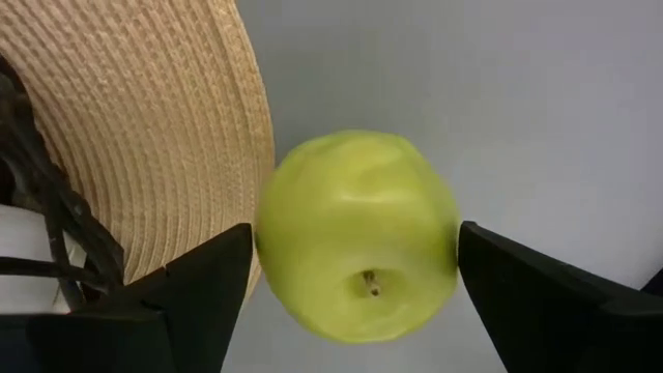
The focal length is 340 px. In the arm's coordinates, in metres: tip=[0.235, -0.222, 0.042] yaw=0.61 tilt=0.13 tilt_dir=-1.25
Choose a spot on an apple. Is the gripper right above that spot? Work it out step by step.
Apple: at (355, 233)
Where the gripper would land: (361, 240)
Offset right in the picture ≈ -0.002 m
Offset up in the picture ≈ 0.009 m
Picture right, in the arm's axes = (cos(yaw), sin(yaw)) = (cos(0.61), sin(0.61)) = (0.820, 0.573)
Picture up, in the arm's axes = (-sin(yaw), cos(yaw)) = (-0.573, 0.820)
Move = offset right × picture right + offset up × picture up = -0.002 × (0.820, 0.573) + 0.009 × (-0.573, 0.820) = (-0.007, 0.006) m
New position = tip + move = (0.235, -0.222) + (-0.007, 0.006) = (0.228, -0.216) m
Length of the move = √((-0.007)² + 0.006²) = 0.009 m
Lined up (within 0.02 m)? 0.009 < 0.02, so yes
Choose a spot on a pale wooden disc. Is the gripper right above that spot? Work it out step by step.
Pale wooden disc: at (166, 135)
Where the gripper would land: (361, 240)
Offset right in the picture ≈ -0.079 m
Offset up in the picture ≈ 0.020 m
Picture right, in the arm's axes = (cos(yaw), sin(yaw)) = (cos(0.61), sin(0.61)) = (0.820, 0.573)
Picture up, in the arm's axes = (-sin(yaw), cos(yaw)) = (-0.573, 0.820)
Move = offset right × picture right + offset up × picture up = -0.079 × (0.820, 0.573) + 0.020 × (-0.573, 0.820) = (-0.076, -0.029) m
New position = tip + move = (0.235, -0.222) + (-0.076, -0.029) = (0.159, -0.251) m
Length of the move = √((-0.076)² + (-0.029)²) = 0.081 m
Lined up (within 0.02 m)? 0.081 ≥ 0.02, so no
